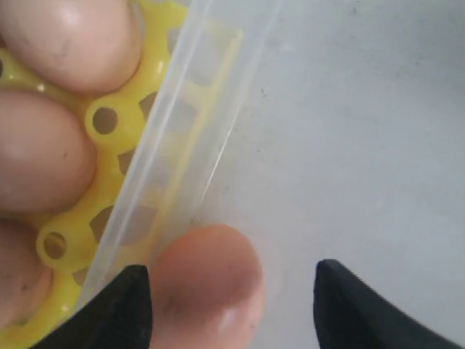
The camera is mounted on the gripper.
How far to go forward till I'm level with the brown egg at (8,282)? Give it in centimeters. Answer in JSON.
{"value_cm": 1.8}
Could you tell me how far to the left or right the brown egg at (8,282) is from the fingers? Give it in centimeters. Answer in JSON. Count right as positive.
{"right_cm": -7.6}
